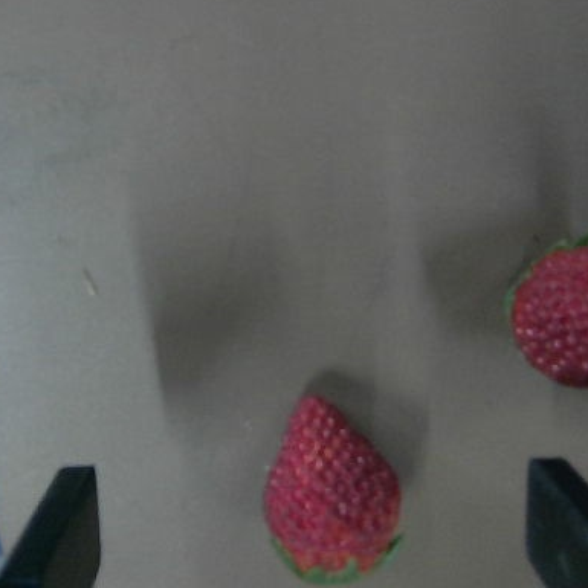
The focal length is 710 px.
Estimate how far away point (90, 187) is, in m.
0.154
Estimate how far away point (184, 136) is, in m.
0.152
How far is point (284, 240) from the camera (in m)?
0.158
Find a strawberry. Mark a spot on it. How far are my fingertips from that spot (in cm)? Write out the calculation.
Where the fingertips would meet: at (308, 479), depth: about 16.0 cm
Strawberry: at (332, 489), depth: about 15.1 cm
Ahead = object depth - fingertip depth = 15.1 - 16.0 = -0.9 cm
Right of the fingertips: about 0.4 cm
Down from the fingertips: about -0.1 cm
Total distance = sqrt(ahead^2 + right^2 + down^2) = sqrt((-0.9)^2 + 0.4^2 + (-0.1)^2) = 1.0 cm
